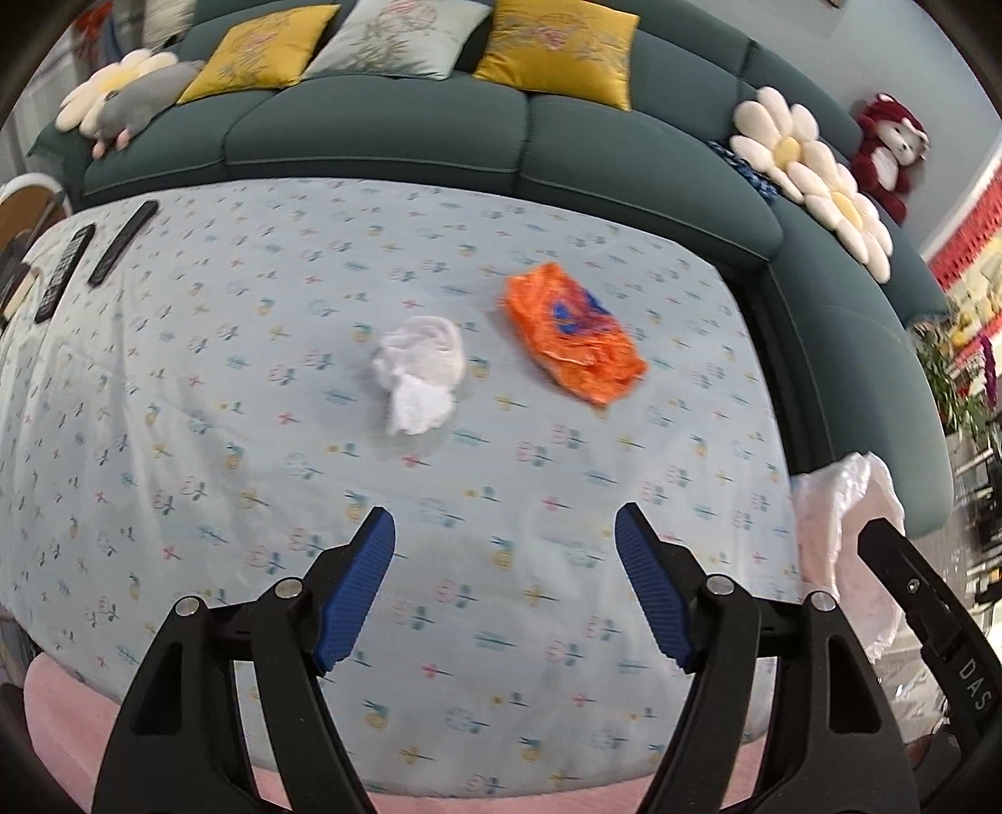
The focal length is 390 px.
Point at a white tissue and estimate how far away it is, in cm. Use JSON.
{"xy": [419, 363], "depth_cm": 25.6}
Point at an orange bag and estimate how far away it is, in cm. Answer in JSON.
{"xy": [579, 343], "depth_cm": 29.1}
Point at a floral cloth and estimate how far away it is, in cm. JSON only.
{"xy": [193, 425], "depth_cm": 22.0}
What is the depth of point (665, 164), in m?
0.696
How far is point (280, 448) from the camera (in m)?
0.231
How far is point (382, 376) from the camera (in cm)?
25.7
